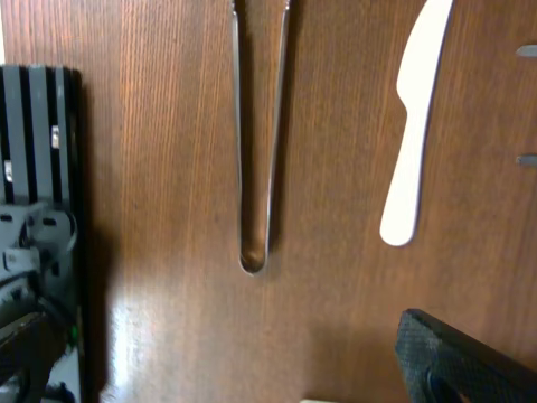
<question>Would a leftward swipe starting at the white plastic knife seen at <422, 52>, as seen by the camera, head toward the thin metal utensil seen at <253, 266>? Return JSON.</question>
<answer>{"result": "yes"}</answer>
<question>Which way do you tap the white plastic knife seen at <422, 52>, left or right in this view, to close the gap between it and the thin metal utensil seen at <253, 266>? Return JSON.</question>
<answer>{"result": "left"}</answer>
